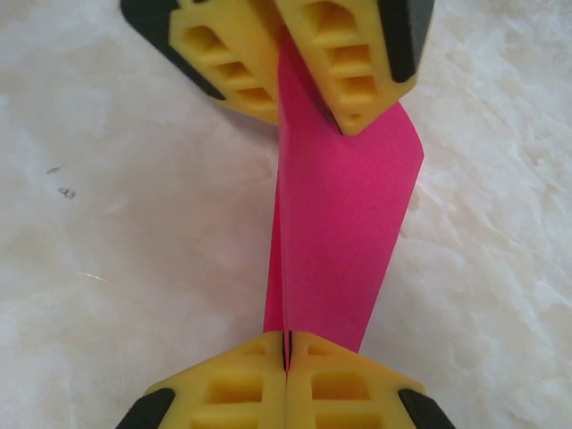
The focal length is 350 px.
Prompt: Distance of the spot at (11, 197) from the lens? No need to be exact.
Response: Around 0.12 meters

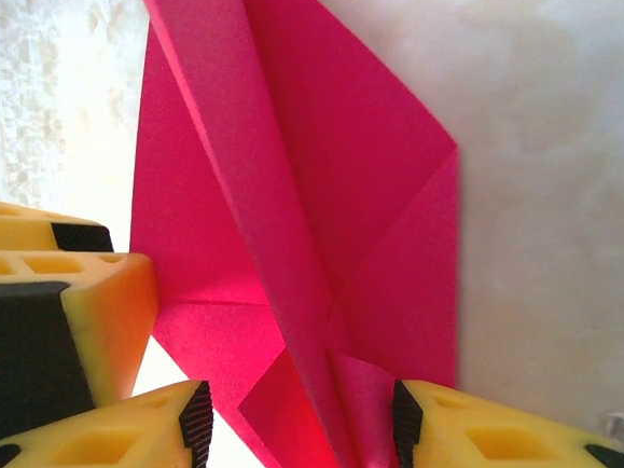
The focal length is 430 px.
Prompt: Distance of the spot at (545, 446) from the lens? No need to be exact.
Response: Around 0.06 meters

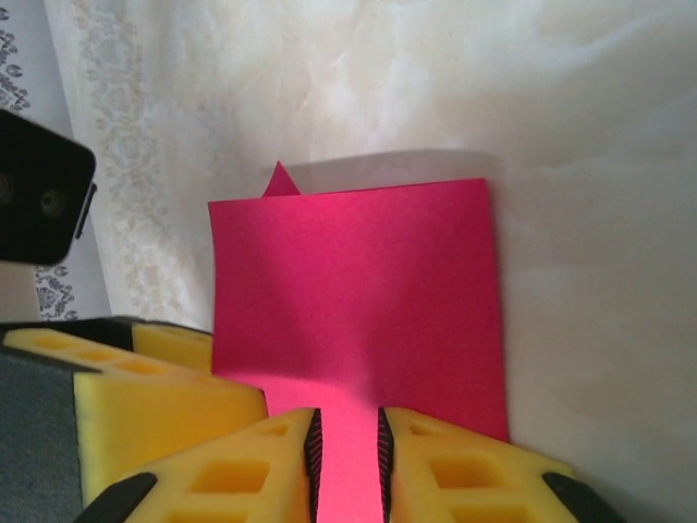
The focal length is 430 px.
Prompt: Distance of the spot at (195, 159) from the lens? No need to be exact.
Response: Around 0.17 meters

